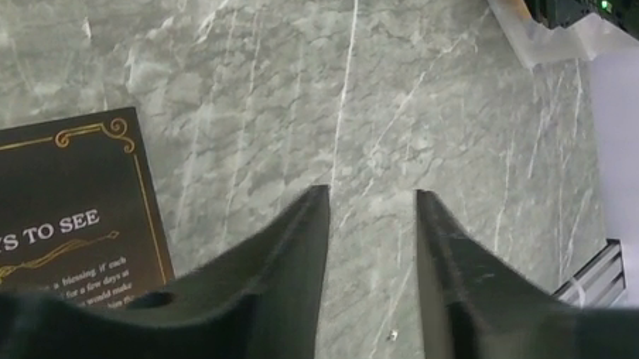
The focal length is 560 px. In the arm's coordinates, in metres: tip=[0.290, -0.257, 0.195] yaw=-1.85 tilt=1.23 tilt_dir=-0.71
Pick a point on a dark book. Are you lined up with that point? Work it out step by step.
Dark book: pixel (51, 205)
Where the gripper would land if lowered straight down: (108, 202)
Gap right in the picture ≈ -0.023 m
Gap up in the picture ≈ -0.002 m
Picture right, in the arm's axes = (cos(yaw), sin(yaw)) = (cos(-1.85), sin(-1.85)) = (-0.276, -0.961)
Picture up, in the arm's axes = (-sin(yaw), cos(yaw)) = (0.961, -0.276)
Move = gap right · picture right + gap up · picture up = -0.023 · (-0.276, -0.961) + (-0.002) · (0.961, -0.276) = (0.004, 0.023) m
Goal = tip + move = (0.290, -0.257) + (0.004, 0.023) = (0.294, -0.234) m
Length of the move = √(0.004² + 0.023²) = 0.023 m
Lined up (within 0.02 m)? 0.023 ≥ 0.02, so no
